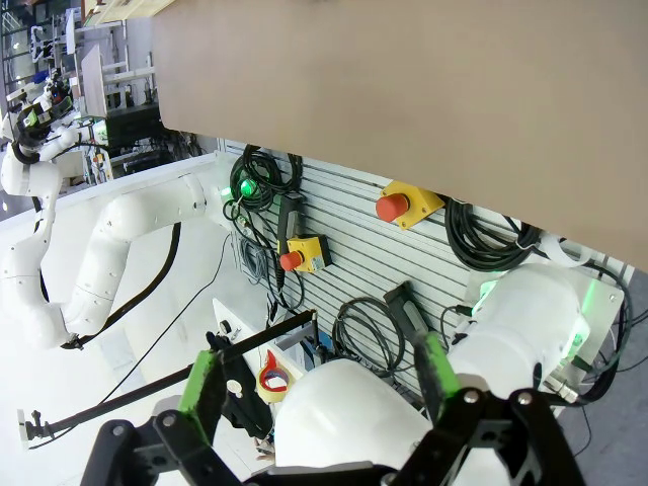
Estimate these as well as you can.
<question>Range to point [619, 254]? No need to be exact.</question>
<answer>Point [619, 254] sits about 26cm away.</answer>
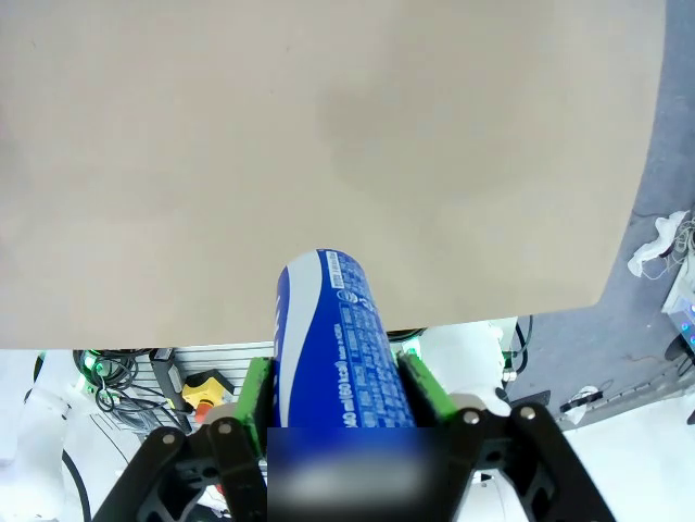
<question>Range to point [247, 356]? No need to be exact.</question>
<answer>Point [247, 356] sits about 73cm away.</answer>
